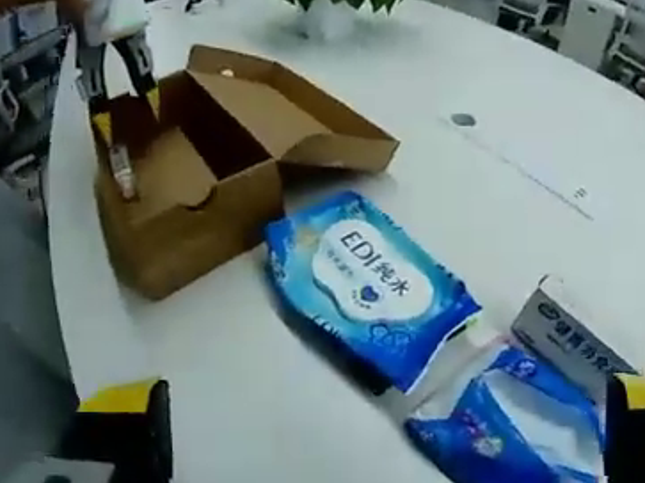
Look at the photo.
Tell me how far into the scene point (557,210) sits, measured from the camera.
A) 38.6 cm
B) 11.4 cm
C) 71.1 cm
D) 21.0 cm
A
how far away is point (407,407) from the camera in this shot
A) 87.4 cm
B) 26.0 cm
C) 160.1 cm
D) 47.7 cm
B
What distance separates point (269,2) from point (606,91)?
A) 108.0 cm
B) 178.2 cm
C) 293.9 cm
A
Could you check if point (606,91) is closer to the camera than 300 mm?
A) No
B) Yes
A
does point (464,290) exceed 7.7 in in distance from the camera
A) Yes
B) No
A
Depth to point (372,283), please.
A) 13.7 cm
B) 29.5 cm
B
